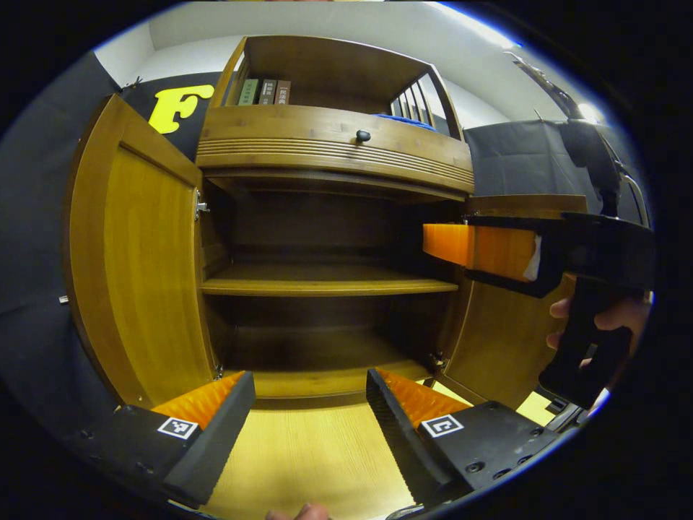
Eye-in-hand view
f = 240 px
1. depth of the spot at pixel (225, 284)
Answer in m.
Somewhere near 0.387 m.
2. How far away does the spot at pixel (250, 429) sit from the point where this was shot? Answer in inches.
The camera is 15.4 in from the spot at pixel (250, 429).
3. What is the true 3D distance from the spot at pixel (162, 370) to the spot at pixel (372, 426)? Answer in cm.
It comes to 52.4 cm.
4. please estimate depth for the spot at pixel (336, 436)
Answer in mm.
Around 408 mm.
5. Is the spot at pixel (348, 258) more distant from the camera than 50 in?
no
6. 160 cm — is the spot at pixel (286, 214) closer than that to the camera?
yes
